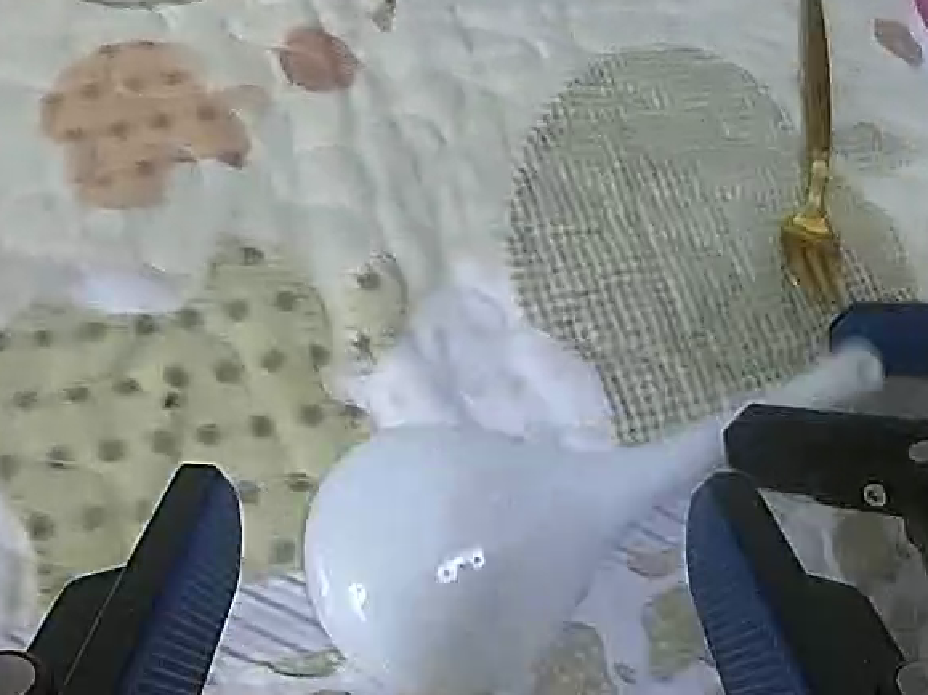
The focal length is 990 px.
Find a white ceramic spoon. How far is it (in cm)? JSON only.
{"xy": [451, 545], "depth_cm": 17.6}
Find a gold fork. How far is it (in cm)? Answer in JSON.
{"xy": [806, 234], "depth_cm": 25.0}
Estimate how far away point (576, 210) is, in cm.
23.9
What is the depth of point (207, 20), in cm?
24.2
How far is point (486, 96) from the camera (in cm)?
25.1
